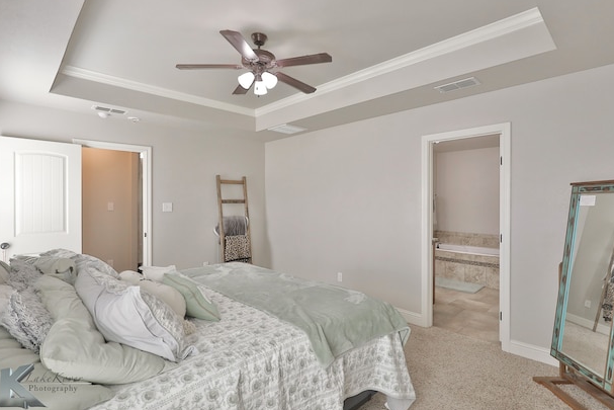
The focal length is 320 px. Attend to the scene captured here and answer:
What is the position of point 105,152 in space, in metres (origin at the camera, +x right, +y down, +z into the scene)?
(-3.22, -0.84, 5.20)

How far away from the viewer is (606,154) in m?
2.46

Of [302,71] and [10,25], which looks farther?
[302,71]

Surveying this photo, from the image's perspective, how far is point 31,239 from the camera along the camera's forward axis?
3274 millimetres

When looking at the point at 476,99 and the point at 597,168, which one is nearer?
the point at 597,168

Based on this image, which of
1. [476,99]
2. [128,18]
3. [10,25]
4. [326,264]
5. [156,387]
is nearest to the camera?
[156,387]

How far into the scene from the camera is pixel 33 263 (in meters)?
1.88

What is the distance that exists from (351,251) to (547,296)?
213cm

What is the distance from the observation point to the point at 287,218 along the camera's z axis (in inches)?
203

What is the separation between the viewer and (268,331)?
5.56 ft

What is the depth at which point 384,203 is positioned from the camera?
3.90 meters

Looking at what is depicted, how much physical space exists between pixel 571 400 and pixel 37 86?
15.8 ft

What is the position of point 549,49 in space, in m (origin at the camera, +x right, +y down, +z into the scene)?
(1.67, -1.07, 2.20)

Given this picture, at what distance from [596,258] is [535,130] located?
1.15 meters

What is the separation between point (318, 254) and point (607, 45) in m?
3.65

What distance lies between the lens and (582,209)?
2.40 metres

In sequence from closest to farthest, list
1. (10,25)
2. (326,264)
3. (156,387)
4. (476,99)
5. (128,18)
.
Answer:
(156,387), (10,25), (128,18), (476,99), (326,264)

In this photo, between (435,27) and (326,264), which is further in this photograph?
(326,264)

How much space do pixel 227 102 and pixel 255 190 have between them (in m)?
1.60

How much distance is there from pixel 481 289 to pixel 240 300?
432 centimetres

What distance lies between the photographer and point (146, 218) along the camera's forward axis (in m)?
4.20

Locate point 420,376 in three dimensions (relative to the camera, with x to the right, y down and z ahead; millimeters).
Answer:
(886, 1336, 2535)

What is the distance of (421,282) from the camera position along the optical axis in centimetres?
357
